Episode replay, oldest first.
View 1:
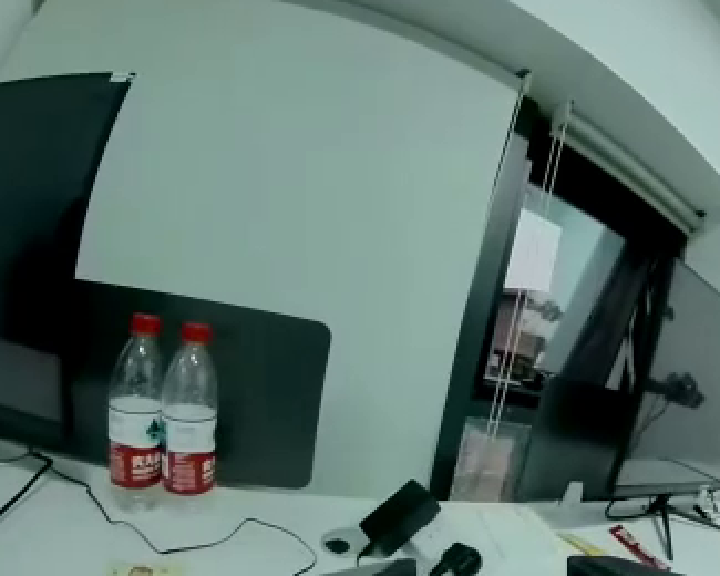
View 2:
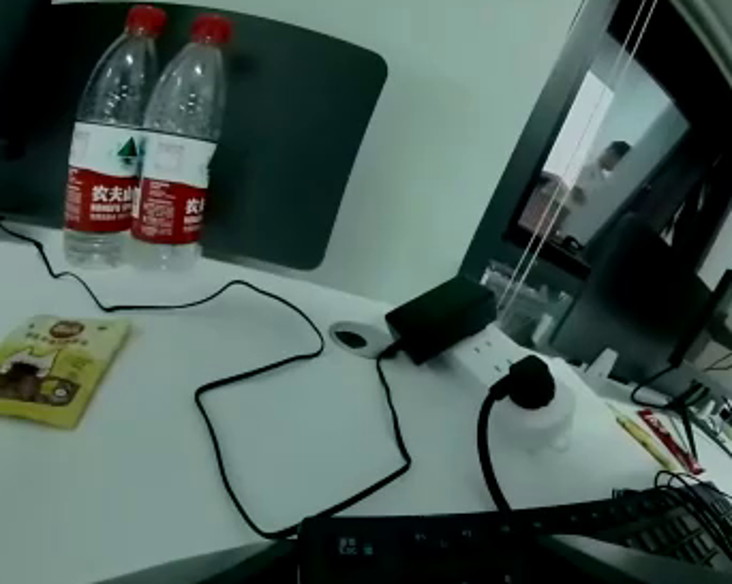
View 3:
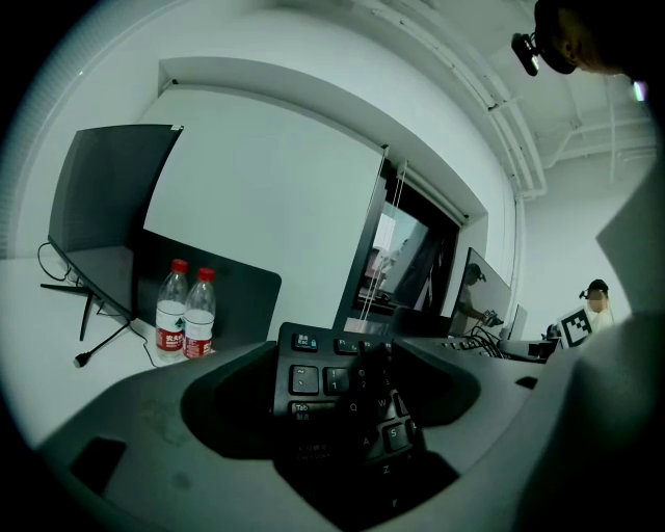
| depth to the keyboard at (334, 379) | 82mm |
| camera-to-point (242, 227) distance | 490mm |
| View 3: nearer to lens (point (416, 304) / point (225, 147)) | Point (225, 147) |
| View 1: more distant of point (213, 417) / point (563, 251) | Point (563, 251) |
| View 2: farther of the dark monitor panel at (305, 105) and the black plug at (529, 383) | The dark monitor panel |
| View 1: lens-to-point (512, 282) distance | 858mm |
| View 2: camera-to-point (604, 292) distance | 401mm |
